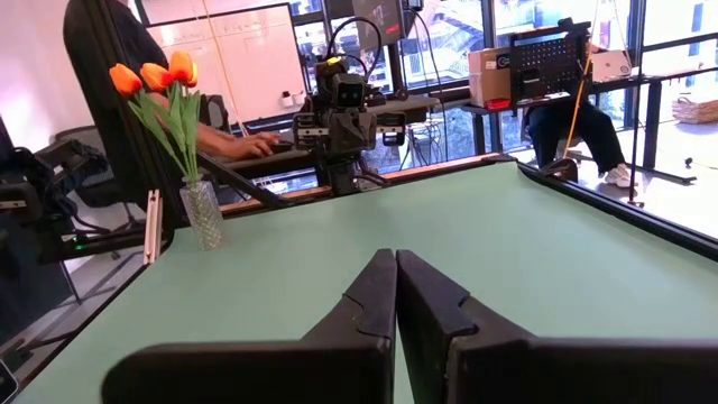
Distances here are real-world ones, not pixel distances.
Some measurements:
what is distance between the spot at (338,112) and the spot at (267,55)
114.0 inches.
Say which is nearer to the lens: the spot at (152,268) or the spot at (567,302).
The spot at (567,302).
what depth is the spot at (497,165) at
33.1 inches.
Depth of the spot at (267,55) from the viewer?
123.3 inches.
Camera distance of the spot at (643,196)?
103.1 inches.
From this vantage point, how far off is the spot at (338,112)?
23.1 inches.
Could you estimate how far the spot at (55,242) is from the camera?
29.2 inches.
